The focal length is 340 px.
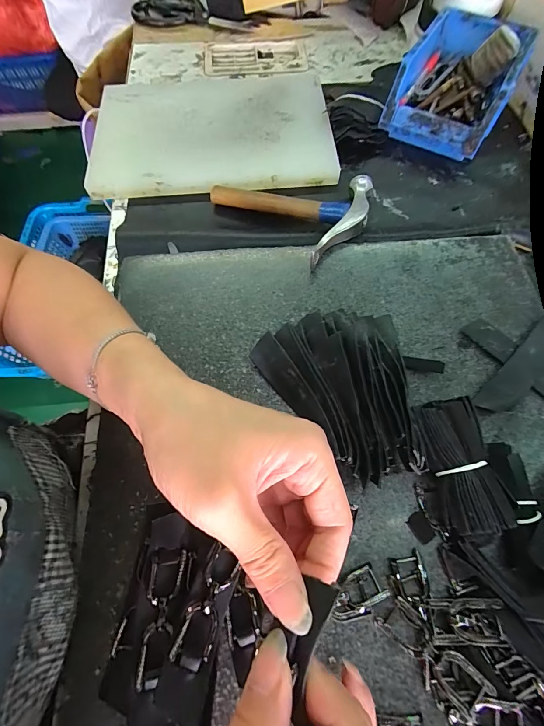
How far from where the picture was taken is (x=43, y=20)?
4.173 ft

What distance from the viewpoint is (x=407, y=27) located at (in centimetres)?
50.9

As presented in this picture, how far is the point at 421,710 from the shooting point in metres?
0.210

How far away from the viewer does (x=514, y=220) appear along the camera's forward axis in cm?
36.5

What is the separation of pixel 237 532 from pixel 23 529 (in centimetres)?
12.3

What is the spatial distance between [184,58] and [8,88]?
1496 millimetres

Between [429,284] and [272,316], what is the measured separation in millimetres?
156

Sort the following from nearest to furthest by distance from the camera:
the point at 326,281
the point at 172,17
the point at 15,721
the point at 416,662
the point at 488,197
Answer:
the point at 15,721
the point at 416,662
the point at 326,281
the point at 488,197
the point at 172,17

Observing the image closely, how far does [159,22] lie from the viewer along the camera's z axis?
53.4 cm

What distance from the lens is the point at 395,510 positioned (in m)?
0.255

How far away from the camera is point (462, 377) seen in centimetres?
29.2

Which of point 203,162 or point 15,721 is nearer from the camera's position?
point 15,721

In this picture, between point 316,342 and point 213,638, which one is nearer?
point 213,638

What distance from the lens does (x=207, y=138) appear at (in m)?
0.414

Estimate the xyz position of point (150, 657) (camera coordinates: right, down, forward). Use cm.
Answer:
(-7.2, 17.6, 20.9)

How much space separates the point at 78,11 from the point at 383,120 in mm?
841

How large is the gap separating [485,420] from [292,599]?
223 millimetres

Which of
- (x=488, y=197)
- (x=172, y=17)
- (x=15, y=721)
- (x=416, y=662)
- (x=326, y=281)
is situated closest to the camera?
(x=15, y=721)

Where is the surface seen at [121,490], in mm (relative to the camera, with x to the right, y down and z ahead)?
(-115, 97, 266)

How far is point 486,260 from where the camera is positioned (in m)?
0.339

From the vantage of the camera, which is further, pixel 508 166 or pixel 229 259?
pixel 508 166

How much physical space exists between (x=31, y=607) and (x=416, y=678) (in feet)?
0.762

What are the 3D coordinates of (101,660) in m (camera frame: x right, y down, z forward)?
(-0.109, 0.191, 0.224)
